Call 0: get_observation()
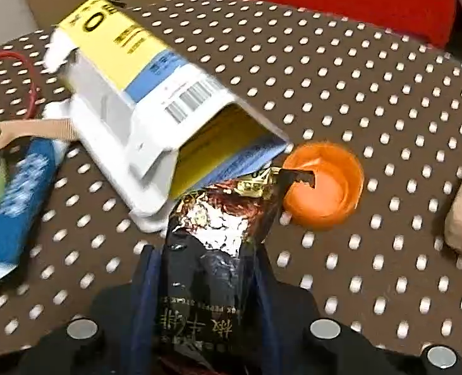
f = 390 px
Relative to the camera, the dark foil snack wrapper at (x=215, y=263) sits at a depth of 4.3 inches.
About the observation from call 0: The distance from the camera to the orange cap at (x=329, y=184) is 5.5 inches.
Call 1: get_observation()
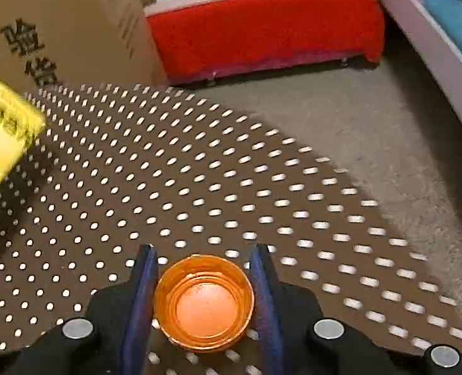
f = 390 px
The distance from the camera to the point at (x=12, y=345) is 6.5 inches.
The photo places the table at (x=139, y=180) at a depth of 8.7 inches.
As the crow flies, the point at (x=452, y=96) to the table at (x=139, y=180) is 32.9 inches.
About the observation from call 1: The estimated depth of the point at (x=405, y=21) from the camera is 38.7 inches.
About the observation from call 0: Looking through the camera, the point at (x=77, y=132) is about 6.0 inches away.
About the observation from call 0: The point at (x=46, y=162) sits 5.8 inches from the camera.
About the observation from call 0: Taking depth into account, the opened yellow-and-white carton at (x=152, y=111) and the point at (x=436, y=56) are 6.3 inches apart.
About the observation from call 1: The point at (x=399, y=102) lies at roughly 47.2 inches from the camera.
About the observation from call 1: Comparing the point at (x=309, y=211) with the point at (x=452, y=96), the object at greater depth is the point at (x=452, y=96).
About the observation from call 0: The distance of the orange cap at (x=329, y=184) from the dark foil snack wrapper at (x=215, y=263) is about 2.2 inches.
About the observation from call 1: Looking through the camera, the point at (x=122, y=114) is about 10.3 inches away.
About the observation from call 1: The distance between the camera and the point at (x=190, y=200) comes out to 8.0 inches.
